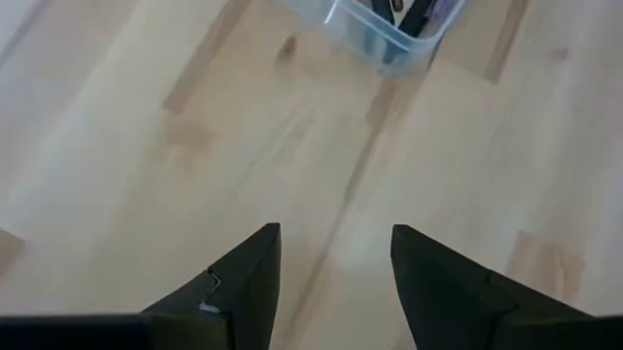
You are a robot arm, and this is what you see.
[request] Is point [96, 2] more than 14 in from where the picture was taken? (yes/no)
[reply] no
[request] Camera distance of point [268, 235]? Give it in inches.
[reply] I'd say 3.7 in.
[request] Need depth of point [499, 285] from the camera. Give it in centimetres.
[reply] Estimated at 6.8 cm.
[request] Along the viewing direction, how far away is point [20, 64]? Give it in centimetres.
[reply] Roughly 20.6 cm from the viewpoint.
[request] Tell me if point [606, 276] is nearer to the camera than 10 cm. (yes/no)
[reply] no
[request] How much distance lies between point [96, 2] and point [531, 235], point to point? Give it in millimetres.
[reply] Looks like 303 mm.
